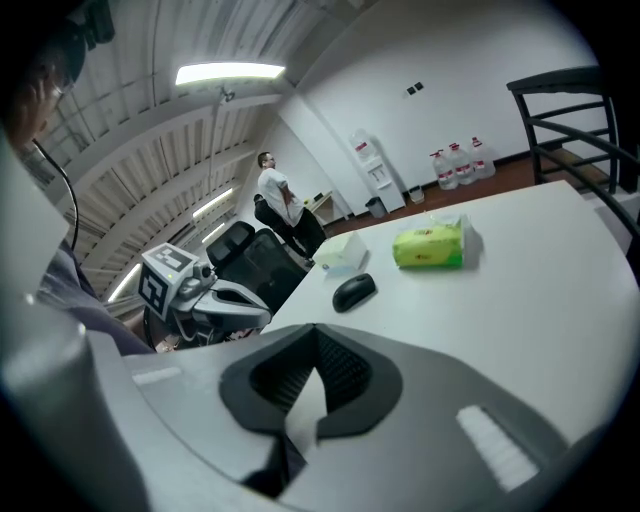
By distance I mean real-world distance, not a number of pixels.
Calculate the distance from the spot at x=361, y=216 to the spot at x=352, y=208.
Answer: About 0.24 metres
Say the depth of the spot at x=361, y=216.
Answer: About 2.87 metres
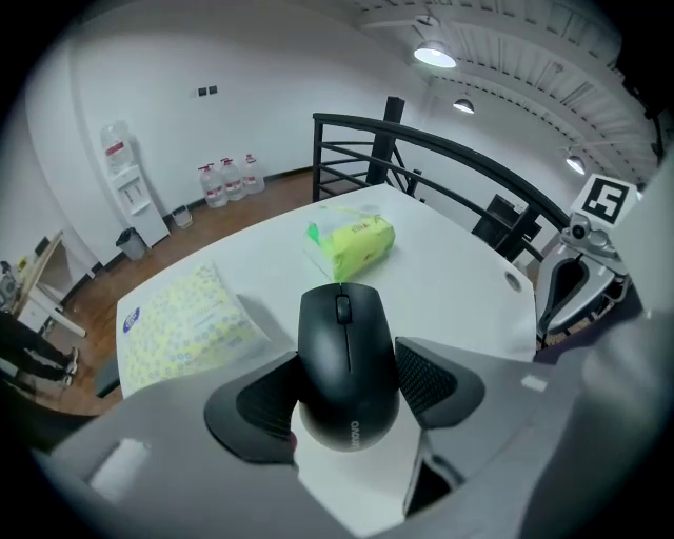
Calculate the distance from the spot at x=264, y=280 to the spot at x=340, y=121.
Answer: About 1.18 metres
Say the depth of the spot at x=233, y=252.
Answer: About 0.26 metres
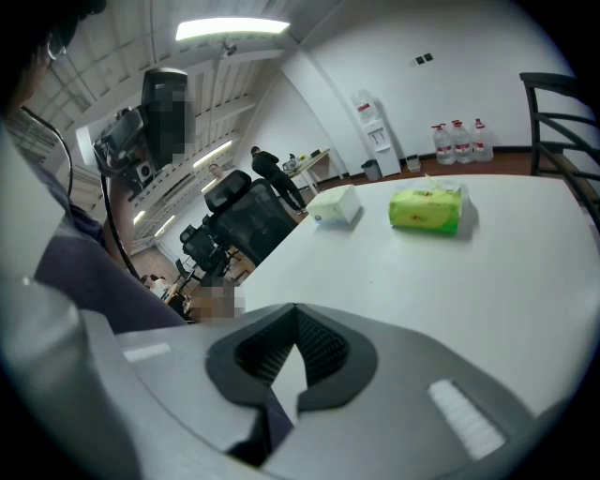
Calculate the distance from the spot at x=406, y=128 to the spot at x=295, y=202.
Answer: About 2.36 metres
Say the depth of the spot at x=240, y=186.
Answer: About 0.95 metres
